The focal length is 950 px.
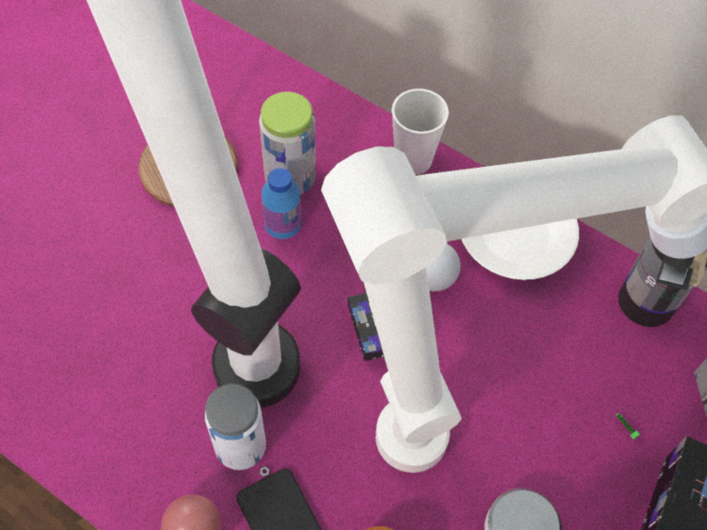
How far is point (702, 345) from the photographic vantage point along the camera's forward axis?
4.057 feet

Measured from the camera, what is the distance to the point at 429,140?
1275mm

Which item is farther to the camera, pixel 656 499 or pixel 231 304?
pixel 656 499

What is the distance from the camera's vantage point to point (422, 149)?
50.96 inches

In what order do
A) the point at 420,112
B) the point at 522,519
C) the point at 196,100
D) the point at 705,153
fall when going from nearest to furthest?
the point at 196,100, the point at 705,153, the point at 522,519, the point at 420,112

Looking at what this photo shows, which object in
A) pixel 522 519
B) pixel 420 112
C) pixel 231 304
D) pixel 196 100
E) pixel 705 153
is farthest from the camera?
pixel 420 112

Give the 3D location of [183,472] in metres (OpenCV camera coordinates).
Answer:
(-0.204, 0.249, 1.136)

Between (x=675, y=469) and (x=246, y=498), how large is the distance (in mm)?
494

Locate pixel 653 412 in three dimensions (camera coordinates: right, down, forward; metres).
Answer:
(0.377, 0.185, 1.190)

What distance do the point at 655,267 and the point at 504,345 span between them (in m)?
0.215

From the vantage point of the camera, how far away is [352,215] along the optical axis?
2.132 ft

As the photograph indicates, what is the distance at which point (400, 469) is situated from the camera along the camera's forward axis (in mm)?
1137

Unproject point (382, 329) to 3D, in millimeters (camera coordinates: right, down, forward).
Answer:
(25, 56, 819)

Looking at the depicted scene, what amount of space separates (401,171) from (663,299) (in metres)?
0.637

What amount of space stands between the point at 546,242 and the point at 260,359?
0.447 metres

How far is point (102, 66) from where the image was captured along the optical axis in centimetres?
144.2

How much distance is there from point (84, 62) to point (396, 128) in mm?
513

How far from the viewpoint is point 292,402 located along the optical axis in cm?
118.3

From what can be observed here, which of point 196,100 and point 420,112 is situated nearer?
point 196,100

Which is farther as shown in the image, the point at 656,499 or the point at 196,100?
the point at 656,499

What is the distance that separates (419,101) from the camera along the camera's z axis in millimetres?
1307

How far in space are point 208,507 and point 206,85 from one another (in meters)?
0.510

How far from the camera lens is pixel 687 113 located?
4.645 feet
